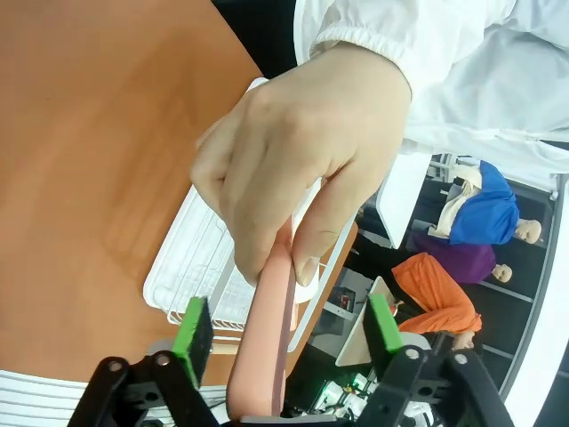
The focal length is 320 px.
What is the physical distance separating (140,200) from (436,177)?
2416 mm

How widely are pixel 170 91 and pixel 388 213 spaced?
3.650ft

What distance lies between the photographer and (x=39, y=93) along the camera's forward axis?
0.255 metres

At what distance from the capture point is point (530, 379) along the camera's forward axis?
309.6 cm

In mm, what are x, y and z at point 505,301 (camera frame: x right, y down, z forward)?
(3268, 1214, 3858)

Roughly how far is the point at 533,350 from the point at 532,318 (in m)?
0.504

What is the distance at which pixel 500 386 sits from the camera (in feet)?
11.342

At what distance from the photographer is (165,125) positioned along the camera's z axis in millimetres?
408

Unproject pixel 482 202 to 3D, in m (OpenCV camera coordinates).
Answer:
(1.396, -0.114, 1.970)

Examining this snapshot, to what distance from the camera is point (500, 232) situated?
1.951 meters

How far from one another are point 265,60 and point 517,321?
16.391 ft

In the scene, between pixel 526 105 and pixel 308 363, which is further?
pixel 308 363

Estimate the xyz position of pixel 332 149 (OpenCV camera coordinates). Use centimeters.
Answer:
(2.6, -3.7, 16.6)

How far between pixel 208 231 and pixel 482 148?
1.735ft

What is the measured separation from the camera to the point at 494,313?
12.699ft

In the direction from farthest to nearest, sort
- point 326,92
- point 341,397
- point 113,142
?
point 341,397, point 113,142, point 326,92

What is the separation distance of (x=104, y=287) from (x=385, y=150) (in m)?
0.399

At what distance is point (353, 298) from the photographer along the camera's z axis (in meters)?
2.497

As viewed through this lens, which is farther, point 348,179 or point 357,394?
point 357,394

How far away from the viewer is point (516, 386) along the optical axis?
3.224m

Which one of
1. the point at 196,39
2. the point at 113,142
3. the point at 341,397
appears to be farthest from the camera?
the point at 341,397

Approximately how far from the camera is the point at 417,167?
1556 millimetres
